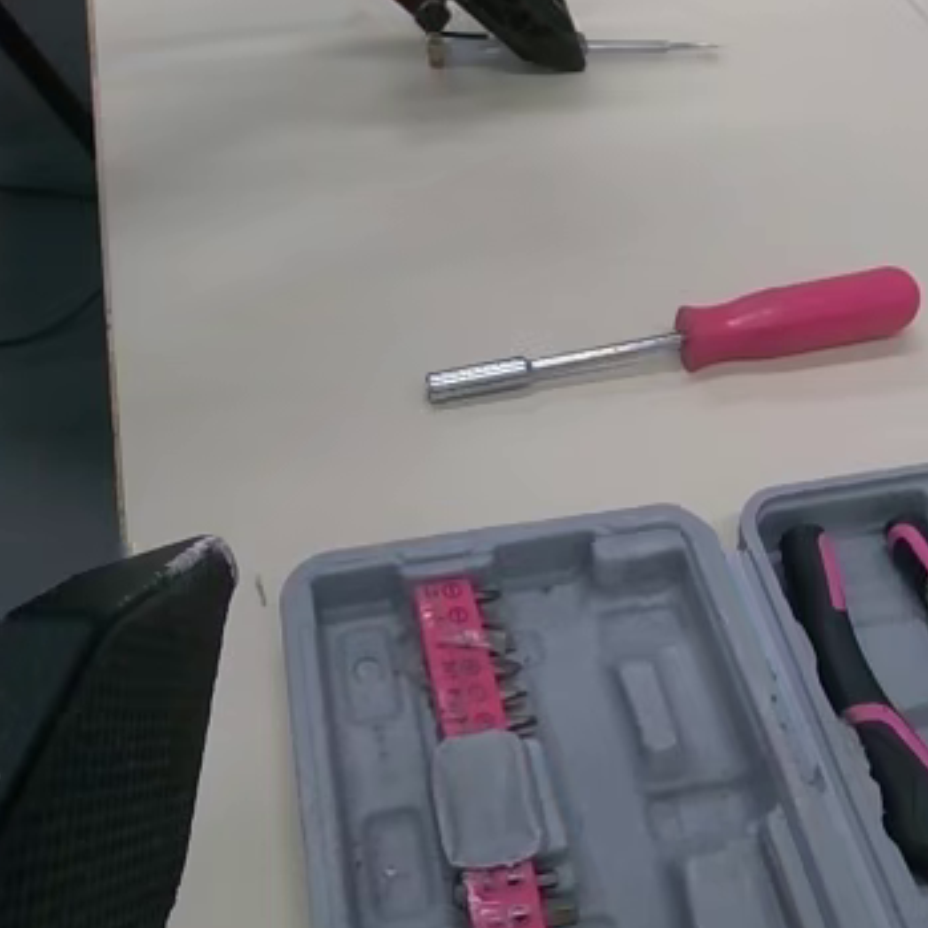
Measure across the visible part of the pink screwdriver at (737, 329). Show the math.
Actual size ≈ 16.9 cm
Opposite edges: (425, 389), (919, 295)
Apparent size = sqrt((919 - 425)^2 + (389 - 295)^2) = 503 px
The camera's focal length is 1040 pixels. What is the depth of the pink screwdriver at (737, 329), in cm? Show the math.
Depth = focal length * actual size / apparent size = 1040 * 16.9 / 503 = 34.9 cm
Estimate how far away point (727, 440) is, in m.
0.332
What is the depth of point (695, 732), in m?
0.261
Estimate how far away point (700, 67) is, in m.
0.456
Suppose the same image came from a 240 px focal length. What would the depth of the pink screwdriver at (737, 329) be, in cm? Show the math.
Depth = focal length * actual size / apparent size = 240 * 16.9 / 503 = 8.1 cm
